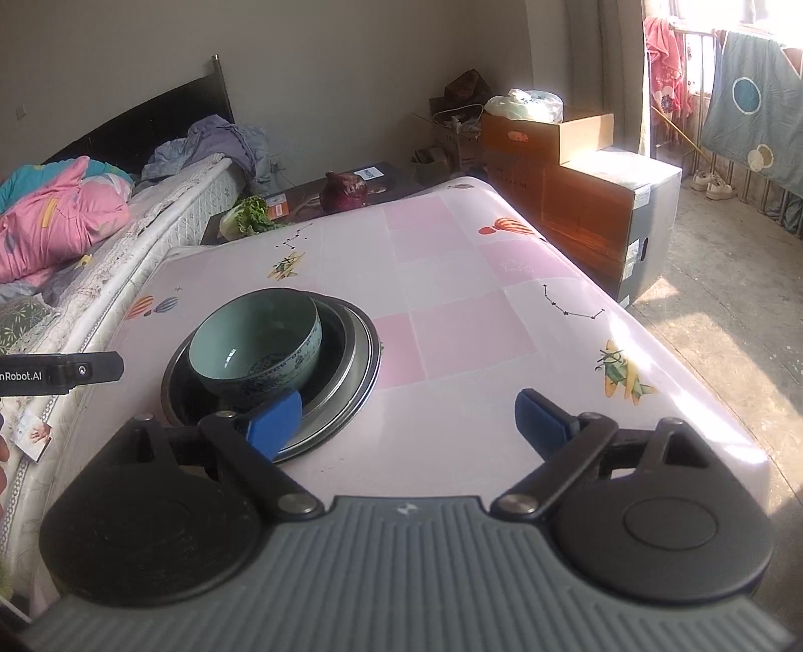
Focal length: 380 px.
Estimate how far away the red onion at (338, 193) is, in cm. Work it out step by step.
True span ≈ 9.7 cm
Endpoints: (320, 193), (367, 193)
Span in the image = 367 - 320 = 47 px
Distance = focal length × true span / span in the image = 380 × 9.7 / 47 = 78.4 cm
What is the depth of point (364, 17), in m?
1.499
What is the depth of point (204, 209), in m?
1.173
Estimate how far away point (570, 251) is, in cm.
105.4
